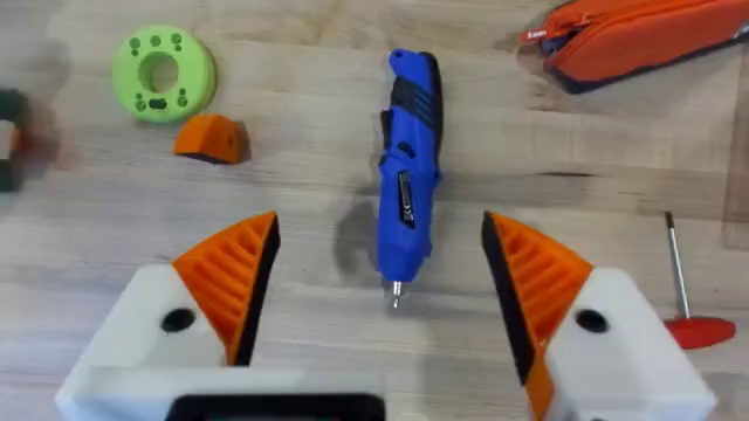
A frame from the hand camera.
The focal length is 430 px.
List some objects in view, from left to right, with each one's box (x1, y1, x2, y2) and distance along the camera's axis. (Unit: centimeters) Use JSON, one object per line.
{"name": "dark green object", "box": [0, 89, 29, 192], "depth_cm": 40.6}
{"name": "green plastic ring", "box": [112, 26, 217, 123], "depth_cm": 38.5}
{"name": "orange plastic block", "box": [173, 115, 247, 164], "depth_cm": 33.5}
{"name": "blue electric screwdriver", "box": [378, 49, 444, 308], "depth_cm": 36.5}
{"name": "orange zipper pouch", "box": [522, 0, 749, 94], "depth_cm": 33.0}
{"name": "red handle screwdriver", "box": [665, 212, 736, 350], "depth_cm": 38.7}

